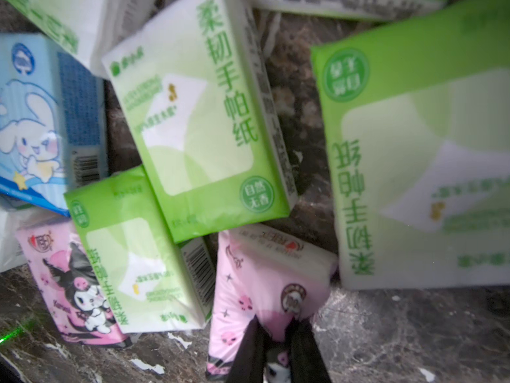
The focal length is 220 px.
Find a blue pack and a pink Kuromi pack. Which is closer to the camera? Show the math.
Blue pack: at (41, 95), depth ≈ 9.3 cm
Pink Kuromi pack: at (63, 273), depth ≈ 11.4 cm
Depths: 9.3 < 11.4
Answer: blue pack
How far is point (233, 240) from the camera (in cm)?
9.3
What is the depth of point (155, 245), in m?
0.095
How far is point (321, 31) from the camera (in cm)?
8.4
